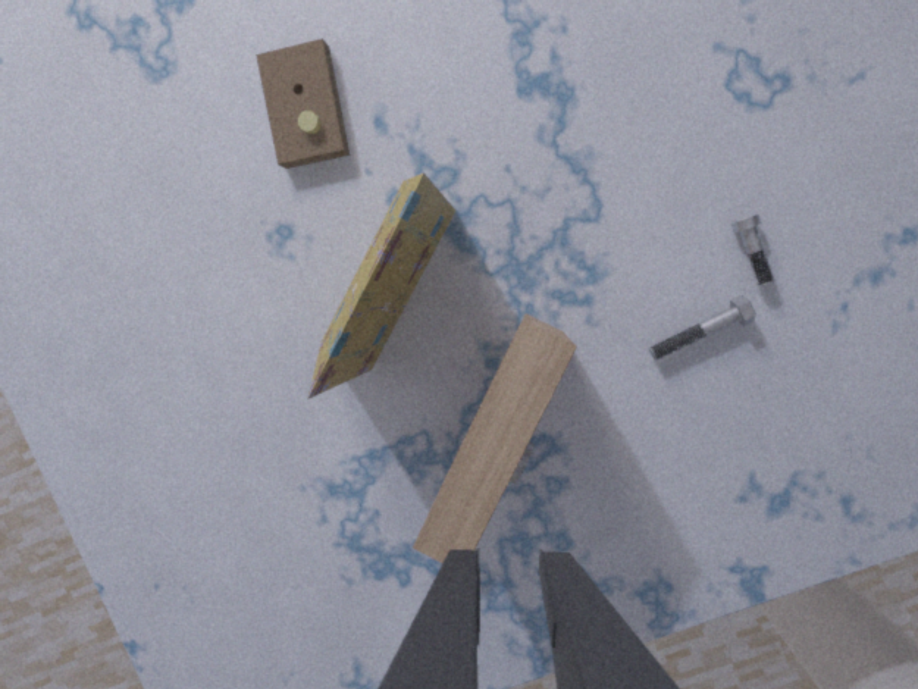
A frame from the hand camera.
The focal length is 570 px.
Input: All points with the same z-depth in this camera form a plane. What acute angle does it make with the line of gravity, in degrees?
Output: 81
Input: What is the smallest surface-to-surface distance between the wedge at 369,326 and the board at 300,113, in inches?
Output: 1.5
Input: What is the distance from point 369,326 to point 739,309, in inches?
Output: 8.4
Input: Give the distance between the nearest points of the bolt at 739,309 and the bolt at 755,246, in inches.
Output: 0.4
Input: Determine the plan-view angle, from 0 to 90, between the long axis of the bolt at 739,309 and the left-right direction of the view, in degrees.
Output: 27
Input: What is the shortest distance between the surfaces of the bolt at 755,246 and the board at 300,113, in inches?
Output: 9.4
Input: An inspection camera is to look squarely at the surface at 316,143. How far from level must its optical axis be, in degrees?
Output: 90
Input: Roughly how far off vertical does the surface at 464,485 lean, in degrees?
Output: 90
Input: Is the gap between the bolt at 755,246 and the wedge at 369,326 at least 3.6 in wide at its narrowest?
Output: Yes.
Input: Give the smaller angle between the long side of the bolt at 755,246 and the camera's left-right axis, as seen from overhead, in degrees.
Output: 69
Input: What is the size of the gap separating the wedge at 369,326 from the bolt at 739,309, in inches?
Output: 5.7
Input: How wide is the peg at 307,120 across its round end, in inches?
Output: 0.5
